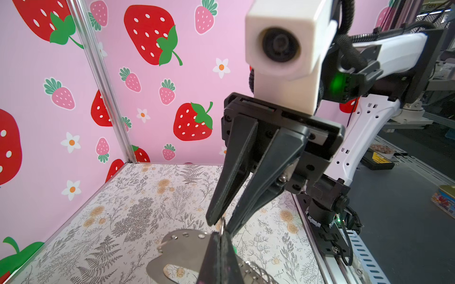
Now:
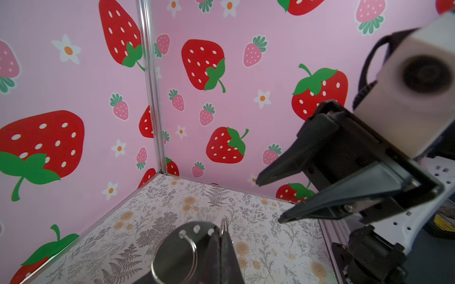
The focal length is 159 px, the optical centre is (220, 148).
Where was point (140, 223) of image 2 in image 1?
[114, 214]
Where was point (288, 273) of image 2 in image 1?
[261, 224]
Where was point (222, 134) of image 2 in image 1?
[187, 111]
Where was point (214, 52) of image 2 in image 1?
[162, 19]
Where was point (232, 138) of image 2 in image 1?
[198, 113]
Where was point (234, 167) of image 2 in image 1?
[204, 142]
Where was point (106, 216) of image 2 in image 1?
[73, 216]
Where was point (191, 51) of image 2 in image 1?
[136, 20]
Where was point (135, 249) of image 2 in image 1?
[112, 239]
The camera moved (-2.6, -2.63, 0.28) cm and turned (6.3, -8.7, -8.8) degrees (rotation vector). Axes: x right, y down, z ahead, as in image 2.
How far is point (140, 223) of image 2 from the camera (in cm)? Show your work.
In image 1: (114, 214)
Lens distortion: small, but non-square pixels can throw off triangulation
Depth ≈ 53.2 cm
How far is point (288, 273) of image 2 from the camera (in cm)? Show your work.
In image 1: (261, 224)
Lens distortion: small, but non-square pixels can throw off triangulation
Depth ≈ 41.0 cm
